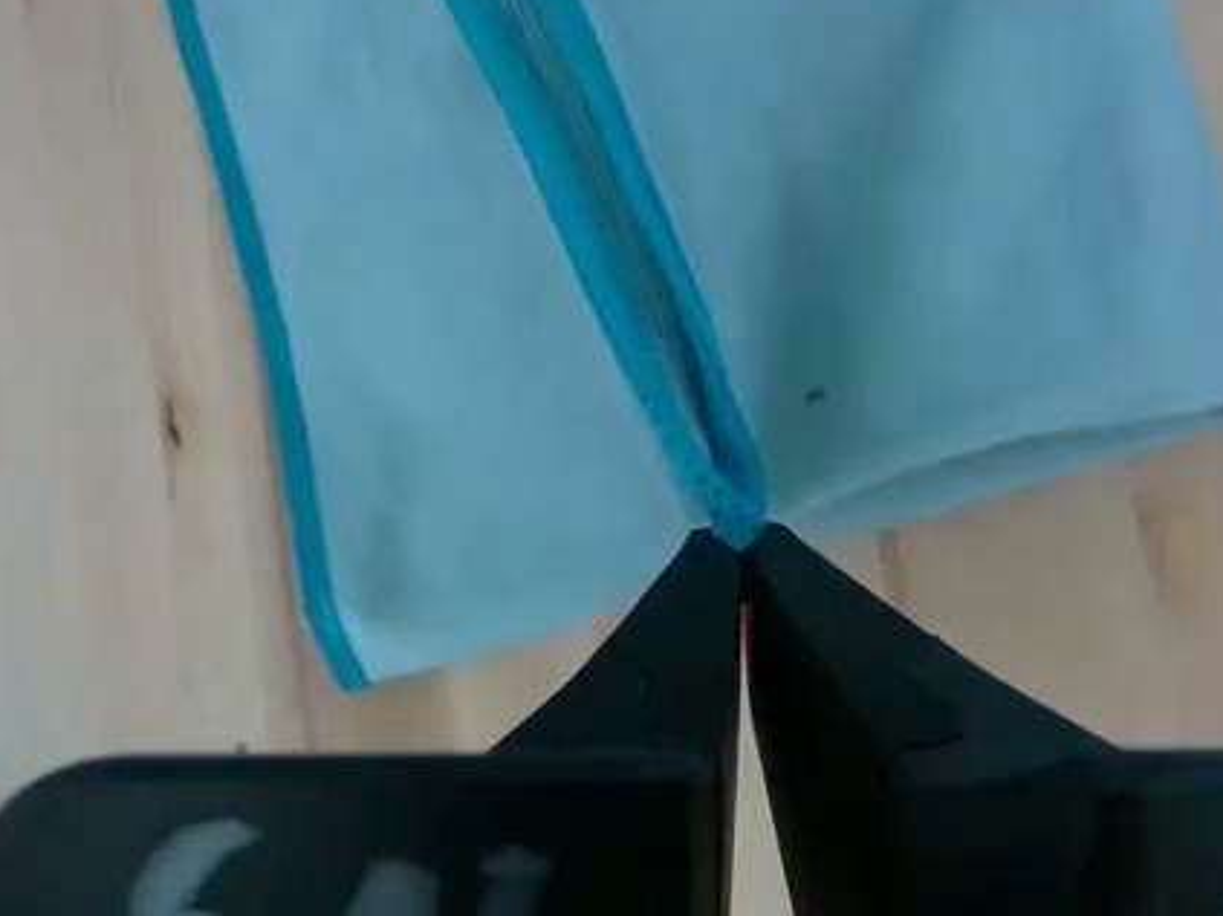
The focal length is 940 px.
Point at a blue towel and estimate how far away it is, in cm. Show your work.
Position in the image: (738, 241)
Edge pixels: (246, 281), (1177, 56)
Size in pixels = sqrt((1177 - 246)^2 + (281 - 56)^2) = 958 px
Real size: about 18.7 cm
Depth = focal length * real size / size in pixels = 940 * 18.7 / 958 = 18.3 cm
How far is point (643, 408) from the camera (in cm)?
17.9
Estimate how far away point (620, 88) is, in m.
0.177
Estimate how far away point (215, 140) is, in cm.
20.8
